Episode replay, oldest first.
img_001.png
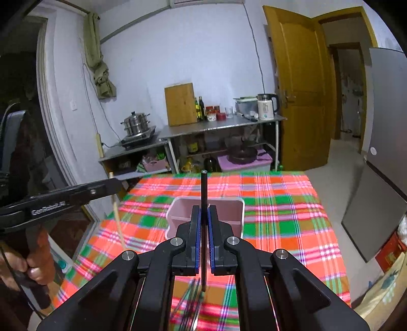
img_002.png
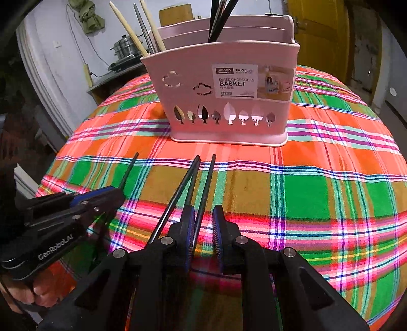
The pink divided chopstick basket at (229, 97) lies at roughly 0.4 ft from the camera.
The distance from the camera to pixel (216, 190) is 0.5 ft.
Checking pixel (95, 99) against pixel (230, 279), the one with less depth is pixel (230, 279).
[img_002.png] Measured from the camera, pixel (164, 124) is 0.7 ft away.
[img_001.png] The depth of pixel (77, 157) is 3.4 ft.
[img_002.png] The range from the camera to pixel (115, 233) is 0.4 ft.
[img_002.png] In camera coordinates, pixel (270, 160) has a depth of 0.5 ft.
